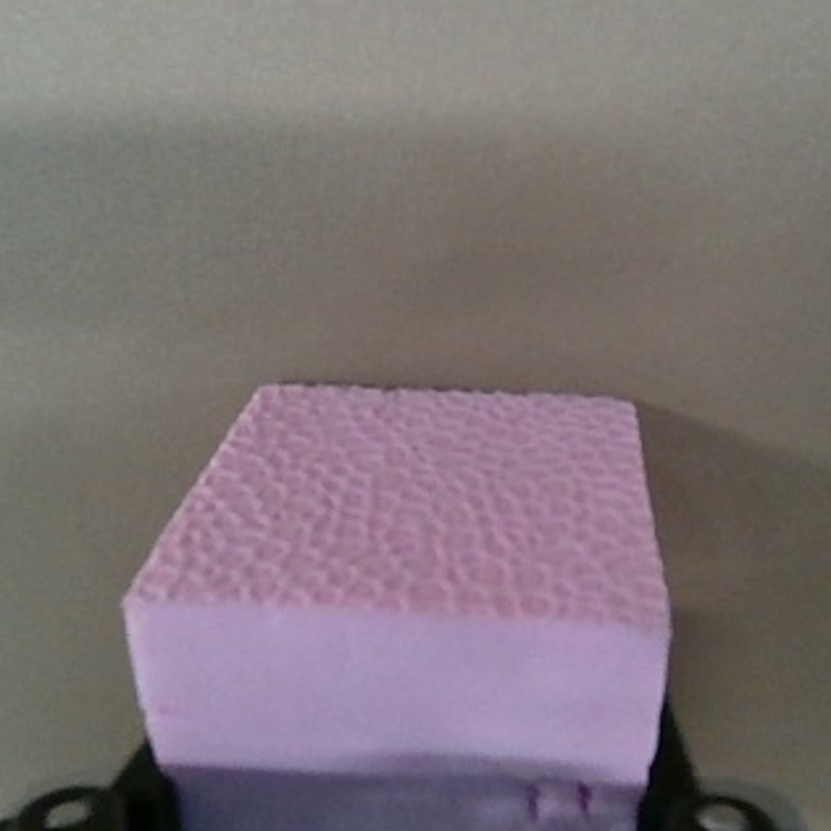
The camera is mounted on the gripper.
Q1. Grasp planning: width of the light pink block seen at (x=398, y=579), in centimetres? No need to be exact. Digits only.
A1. 6

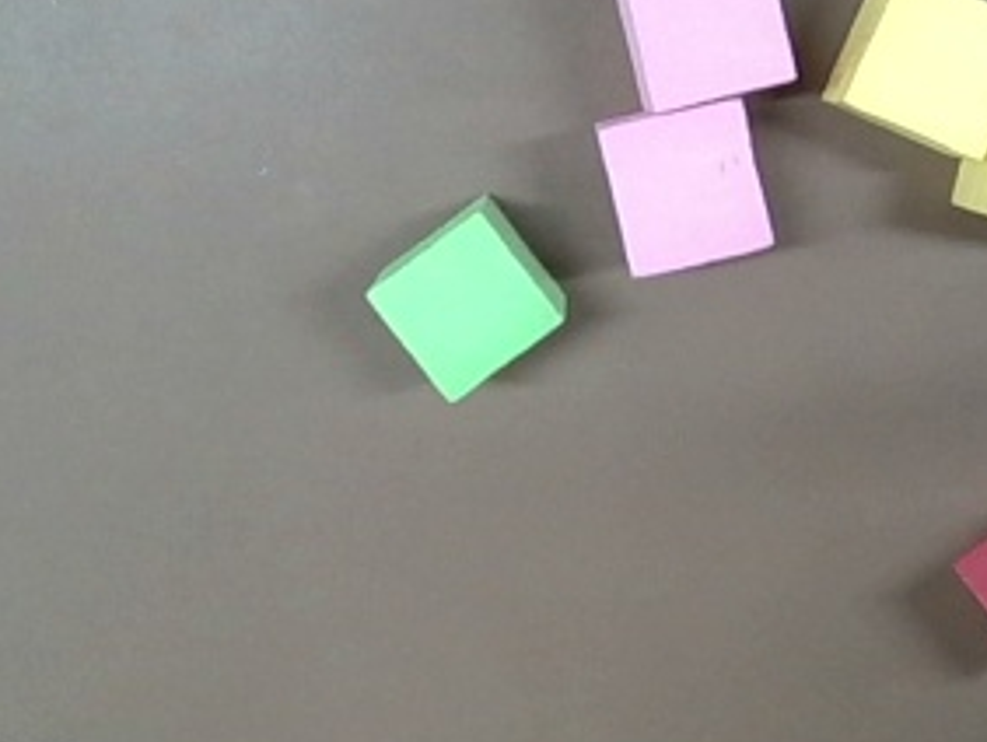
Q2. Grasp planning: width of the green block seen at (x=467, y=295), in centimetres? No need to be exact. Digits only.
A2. 6

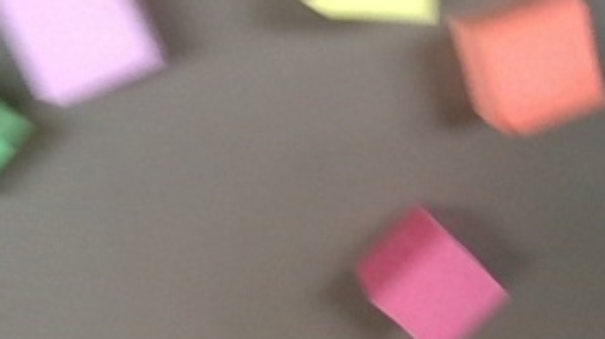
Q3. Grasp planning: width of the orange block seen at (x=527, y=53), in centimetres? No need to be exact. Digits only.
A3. 8

